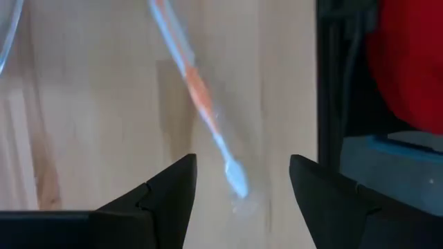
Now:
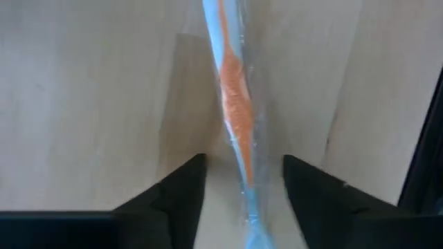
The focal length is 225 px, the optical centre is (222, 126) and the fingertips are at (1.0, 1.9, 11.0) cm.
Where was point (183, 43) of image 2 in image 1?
[161, 67]
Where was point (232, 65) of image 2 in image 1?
[190, 70]
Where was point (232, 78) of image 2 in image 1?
[193, 77]
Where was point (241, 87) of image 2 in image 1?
[199, 82]
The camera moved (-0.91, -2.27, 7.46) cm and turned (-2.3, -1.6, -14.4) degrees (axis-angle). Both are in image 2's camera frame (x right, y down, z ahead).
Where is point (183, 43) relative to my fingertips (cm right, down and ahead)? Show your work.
Match in image 1: (161, 67)
Lens distortion: small
Without the rotation = (161, 67) rotated by (2.3, 1.6, 14.4) degrees = (185, 45)
Disparity in x = 185 − 183 = 2 px, too small to triangulate
Depth ≈ 9.5 cm
Right of the camera = (x − centre x) × depth ÷ focal length = (183 − 222) × 9.5 ÷ 225 = -1.6 cm
Down from the camera = (y − centre y) × depth ÷ focal length = (43 − 126) × 9.5 ÷ 225 = -3.5 cm
Offset = (right, down, depth) − fingertips = (-1.6, -3.5, 9.5) − (1.0, 1.9, 11.0) = (-2.6, -5.4, -1.5) cm
Would closing now pinch that exact spot? no
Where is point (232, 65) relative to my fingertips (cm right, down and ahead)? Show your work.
Match in image 1: (190, 70)
Lens distortion: small, but there's too little parallax to triangulate reliably
Depth ≈ 9.1 cm
Right of the camera = (x − centre x) × depth ÷ focal length = (232 − 222) × 9.1 ÷ 225 = 0.4 cm
Down from the camera = (y − centre y) × depth ÷ focal length = (65 − 126) × 9.1 ÷ 225 = -2.5 cm
Offset = (right, down, depth) − fingertips = (0.4, -2.5, 9.1) − (1.0, 1.9, 11.0) = (-0.6, -4.4, -1.9) cm
Would closing now pinch that exact spot? no
